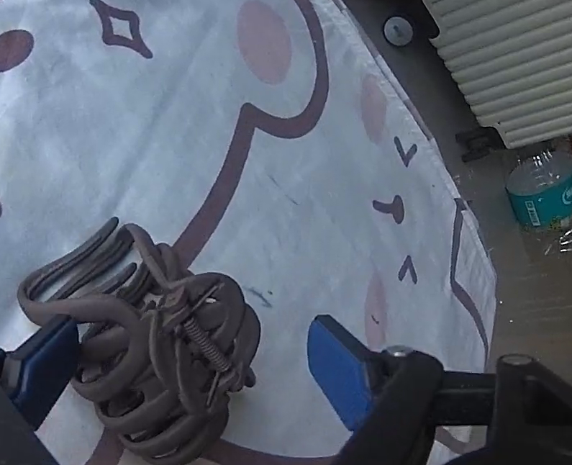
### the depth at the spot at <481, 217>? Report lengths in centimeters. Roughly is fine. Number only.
96

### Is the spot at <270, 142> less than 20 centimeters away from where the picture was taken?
no

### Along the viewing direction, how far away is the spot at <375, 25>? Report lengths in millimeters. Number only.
760

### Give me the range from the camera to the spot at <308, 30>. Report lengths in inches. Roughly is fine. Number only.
12

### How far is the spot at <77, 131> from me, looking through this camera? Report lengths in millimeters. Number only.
191

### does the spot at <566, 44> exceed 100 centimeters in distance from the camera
no

